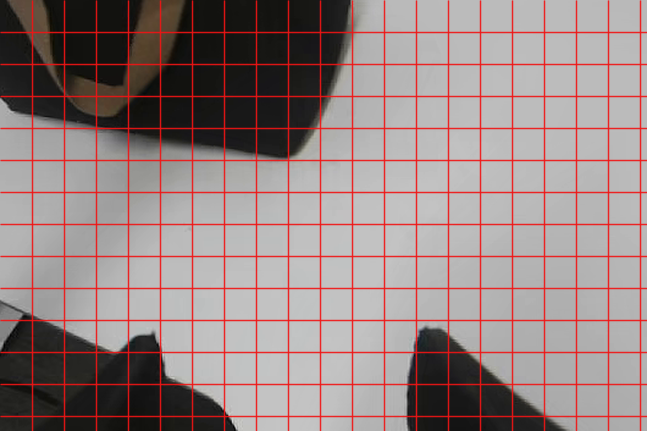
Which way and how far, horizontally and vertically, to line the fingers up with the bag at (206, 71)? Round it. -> left: 0.05 m; up: 0.02 m
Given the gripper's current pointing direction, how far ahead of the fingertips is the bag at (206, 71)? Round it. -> approximately 0.30 m
